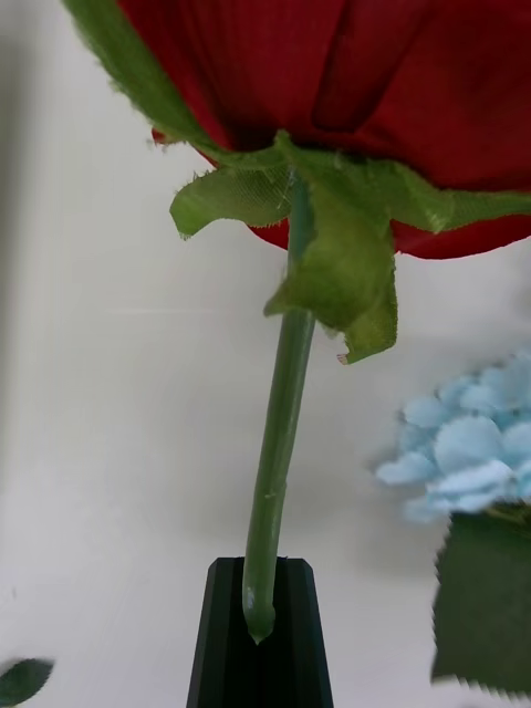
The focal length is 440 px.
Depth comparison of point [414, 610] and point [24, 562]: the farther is point [414, 610].
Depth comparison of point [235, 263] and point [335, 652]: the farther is point [335, 652].
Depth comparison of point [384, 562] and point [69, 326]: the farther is point [384, 562].
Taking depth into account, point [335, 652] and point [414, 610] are 0.066 metres apart.
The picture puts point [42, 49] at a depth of 0.175 metres.
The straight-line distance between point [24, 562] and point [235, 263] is 0.222 metres.
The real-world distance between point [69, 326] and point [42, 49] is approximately 0.118 metres.
